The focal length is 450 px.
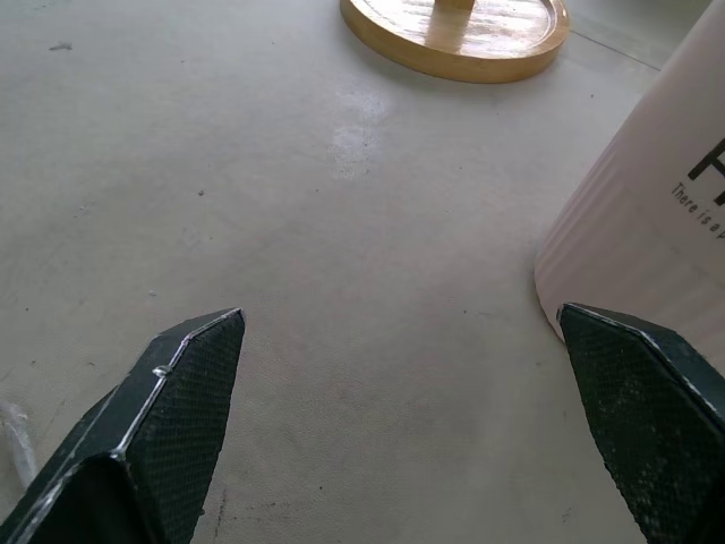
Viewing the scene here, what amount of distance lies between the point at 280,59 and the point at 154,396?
0.653 feet

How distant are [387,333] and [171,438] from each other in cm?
8.5

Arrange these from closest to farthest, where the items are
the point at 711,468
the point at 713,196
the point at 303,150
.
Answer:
the point at 711,468 → the point at 713,196 → the point at 303,150

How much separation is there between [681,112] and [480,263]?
78 millimetres

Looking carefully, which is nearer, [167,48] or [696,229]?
[696,229]

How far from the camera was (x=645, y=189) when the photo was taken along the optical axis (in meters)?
0.104

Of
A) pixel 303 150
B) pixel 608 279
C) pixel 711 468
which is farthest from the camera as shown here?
pixel 303 150

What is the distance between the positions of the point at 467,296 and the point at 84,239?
0.431 ft

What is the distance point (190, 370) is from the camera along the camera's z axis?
2.91 inches

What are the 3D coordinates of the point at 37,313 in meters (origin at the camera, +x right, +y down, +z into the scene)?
(-0.096, 0.013, 0.133)

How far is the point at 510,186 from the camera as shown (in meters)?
0.186

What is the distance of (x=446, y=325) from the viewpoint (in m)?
0.146

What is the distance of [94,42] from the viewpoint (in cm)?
21.2

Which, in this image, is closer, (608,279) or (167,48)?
(608,279)

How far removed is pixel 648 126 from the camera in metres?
0.104

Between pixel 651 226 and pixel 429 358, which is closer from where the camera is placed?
pixel 651 226

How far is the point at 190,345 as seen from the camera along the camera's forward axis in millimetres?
75

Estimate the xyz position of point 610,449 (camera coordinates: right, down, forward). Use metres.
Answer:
(0.046, 0.032, 0.080)

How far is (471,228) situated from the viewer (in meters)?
0.171

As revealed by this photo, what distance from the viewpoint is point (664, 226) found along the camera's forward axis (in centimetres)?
10.2

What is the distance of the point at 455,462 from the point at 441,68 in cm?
18.5

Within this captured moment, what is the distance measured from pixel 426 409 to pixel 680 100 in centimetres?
9.7

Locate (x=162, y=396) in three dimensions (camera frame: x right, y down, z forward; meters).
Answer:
(-0.028, 0.018, 0.065)
